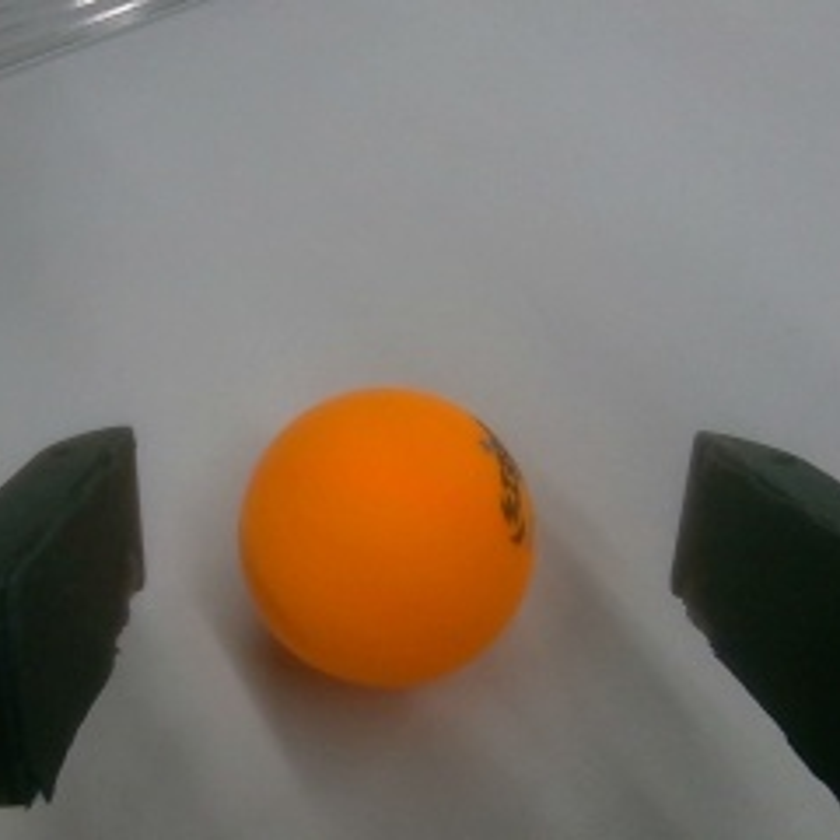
[request] How much jaw opening does the orange ball near (390, 533) require?
[reply] 1.5 inches.
